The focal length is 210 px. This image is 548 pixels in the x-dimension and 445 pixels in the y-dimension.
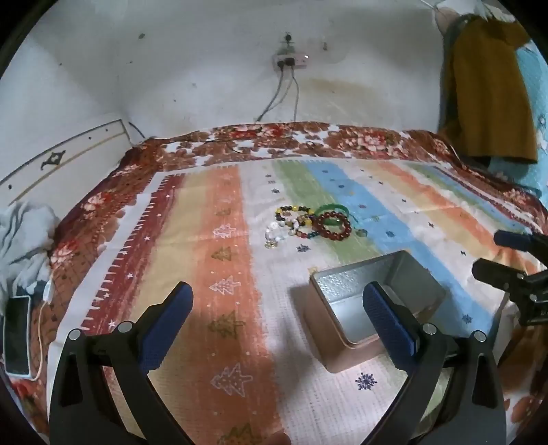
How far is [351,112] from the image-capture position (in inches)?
41.76

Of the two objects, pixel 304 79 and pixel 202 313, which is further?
pixel 304 79

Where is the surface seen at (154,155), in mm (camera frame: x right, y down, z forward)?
(-438, -253, 629)

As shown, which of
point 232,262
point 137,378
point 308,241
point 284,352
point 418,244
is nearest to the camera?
point 137,378

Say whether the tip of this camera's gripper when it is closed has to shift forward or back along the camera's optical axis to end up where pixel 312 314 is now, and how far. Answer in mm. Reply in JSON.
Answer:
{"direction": "forward", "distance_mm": 101}

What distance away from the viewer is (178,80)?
2.742 ft

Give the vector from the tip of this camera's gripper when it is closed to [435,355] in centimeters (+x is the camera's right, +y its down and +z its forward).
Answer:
(5.4, 1.0, -8.4)

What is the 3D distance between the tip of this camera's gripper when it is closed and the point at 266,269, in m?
0.189

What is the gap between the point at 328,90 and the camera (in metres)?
0.976

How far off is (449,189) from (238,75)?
120.1 centimetres

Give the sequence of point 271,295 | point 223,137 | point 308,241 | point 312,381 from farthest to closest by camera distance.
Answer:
point 223,137 → point 308,241 → point 271,295 → point 312,381

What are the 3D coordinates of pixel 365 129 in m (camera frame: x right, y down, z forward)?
(0.526, -0.576, 1.083)

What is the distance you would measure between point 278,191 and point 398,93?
1.176m

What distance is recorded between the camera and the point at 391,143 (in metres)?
1.072

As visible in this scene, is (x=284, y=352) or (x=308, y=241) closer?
(x=284, y=352)

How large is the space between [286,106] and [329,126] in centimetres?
26.2

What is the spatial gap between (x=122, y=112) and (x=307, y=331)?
120.7 cm

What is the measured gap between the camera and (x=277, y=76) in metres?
0.908

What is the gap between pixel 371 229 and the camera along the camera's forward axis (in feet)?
1.539

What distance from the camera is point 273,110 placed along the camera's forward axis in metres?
1.026

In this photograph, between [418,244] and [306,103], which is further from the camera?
[306,103]

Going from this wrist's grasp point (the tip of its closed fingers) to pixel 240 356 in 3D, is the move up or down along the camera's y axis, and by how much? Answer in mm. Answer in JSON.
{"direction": "down", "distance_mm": 105}

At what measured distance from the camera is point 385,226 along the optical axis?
488mm

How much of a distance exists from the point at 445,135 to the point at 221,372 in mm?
1827

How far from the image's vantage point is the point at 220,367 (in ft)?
0.576

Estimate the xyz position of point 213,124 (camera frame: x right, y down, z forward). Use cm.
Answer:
(-35.0, -56.0, 102.8)

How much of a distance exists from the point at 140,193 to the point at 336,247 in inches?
18.03
